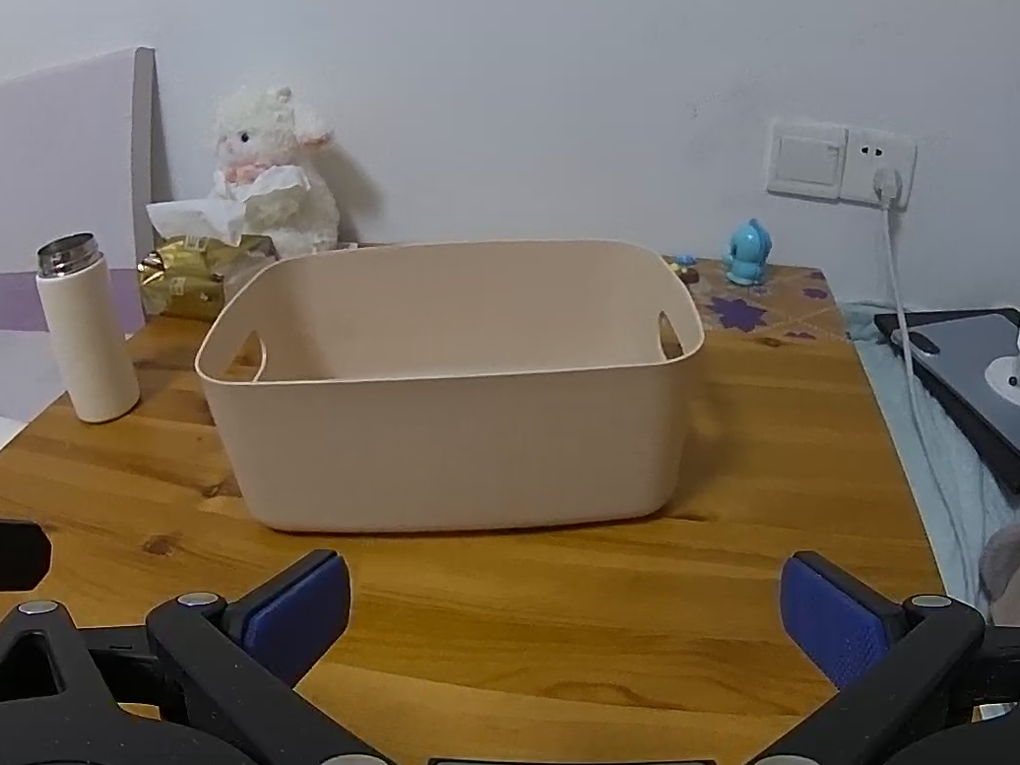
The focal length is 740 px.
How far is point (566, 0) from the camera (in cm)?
72.2
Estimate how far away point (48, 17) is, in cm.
75.6
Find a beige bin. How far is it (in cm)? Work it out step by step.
Location: (483, 385)
Edges: (206, 395), (690, 378)
Span in the image = sqrt((690 - 206)**2 + (395 - 378)**2) = 484 px
Physical span ~ 26.2 cm
Distance = focal length * physical span / span in the image = 740 * 26.2 / 484 = 40.1 cm
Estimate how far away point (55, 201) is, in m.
0.814
